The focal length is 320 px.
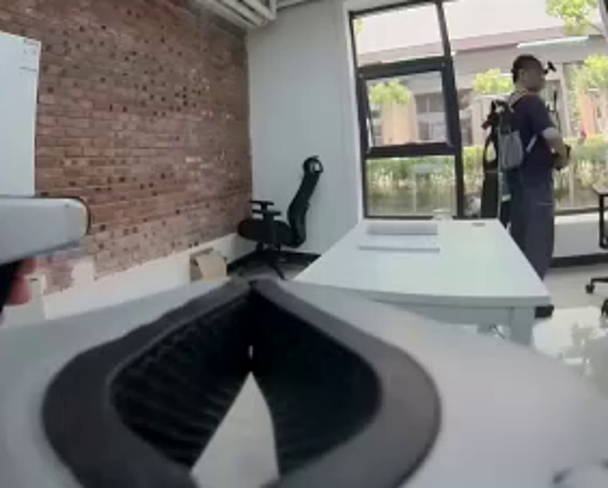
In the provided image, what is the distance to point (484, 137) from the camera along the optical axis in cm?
284.2

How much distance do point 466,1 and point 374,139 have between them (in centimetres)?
170.1

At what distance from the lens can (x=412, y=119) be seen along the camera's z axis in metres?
3.004

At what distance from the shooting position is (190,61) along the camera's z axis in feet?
7.620

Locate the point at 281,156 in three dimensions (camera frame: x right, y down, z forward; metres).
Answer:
(-0.226, -0.887, 3.292)

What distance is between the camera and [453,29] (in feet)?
8.509

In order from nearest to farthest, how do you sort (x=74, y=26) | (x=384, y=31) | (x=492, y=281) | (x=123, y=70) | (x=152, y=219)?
(x=492, y=281), (x=74, y=26), (x=123, y=70), (x=152, y=219), (x=384, y=31)

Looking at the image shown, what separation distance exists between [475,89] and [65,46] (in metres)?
3.407

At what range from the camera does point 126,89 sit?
1.817 m

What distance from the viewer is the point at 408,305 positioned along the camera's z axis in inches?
31.19

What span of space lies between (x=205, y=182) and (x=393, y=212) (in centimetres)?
187.4

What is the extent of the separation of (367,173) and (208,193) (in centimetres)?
161.8

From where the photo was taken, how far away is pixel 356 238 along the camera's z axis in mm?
1284

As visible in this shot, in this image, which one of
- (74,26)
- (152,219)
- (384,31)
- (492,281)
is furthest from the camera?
(384,31)

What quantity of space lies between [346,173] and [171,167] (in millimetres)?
1641

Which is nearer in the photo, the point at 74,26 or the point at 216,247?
the point at 74,26

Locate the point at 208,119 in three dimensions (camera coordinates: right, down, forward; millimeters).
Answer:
(-853, -1069, 2654)

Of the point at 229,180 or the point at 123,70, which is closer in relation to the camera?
the point at 123,70

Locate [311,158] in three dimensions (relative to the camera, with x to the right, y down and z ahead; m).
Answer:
(0.080, -0.774, 2.965)

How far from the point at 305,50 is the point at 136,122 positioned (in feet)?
6.280

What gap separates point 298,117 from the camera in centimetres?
312.0

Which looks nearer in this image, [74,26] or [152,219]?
[74,26]

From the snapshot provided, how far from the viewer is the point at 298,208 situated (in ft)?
9.672
